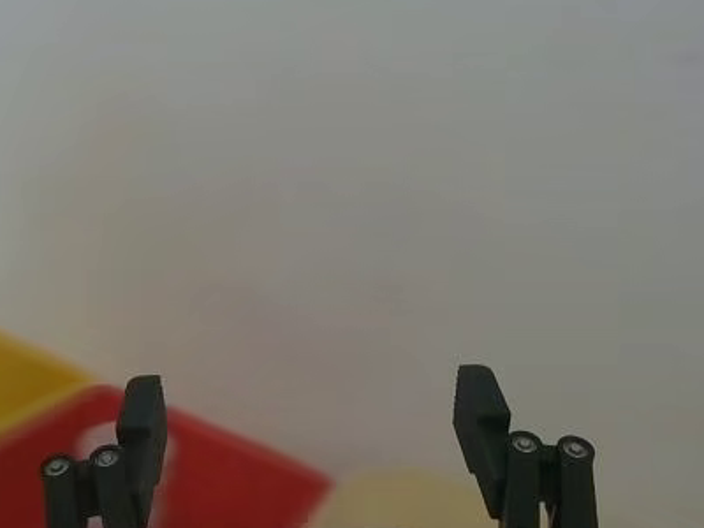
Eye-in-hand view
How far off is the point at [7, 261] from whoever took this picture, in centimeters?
about 58.8 centimeters
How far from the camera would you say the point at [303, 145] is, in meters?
about 0.466 meters
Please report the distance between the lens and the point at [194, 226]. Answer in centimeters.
about 51.1 centimeters
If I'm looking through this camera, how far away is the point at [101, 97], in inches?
about 20.2 inches
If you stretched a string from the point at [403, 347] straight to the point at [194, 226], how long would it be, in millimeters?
about 178 millimeters
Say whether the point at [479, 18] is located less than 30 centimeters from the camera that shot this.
no
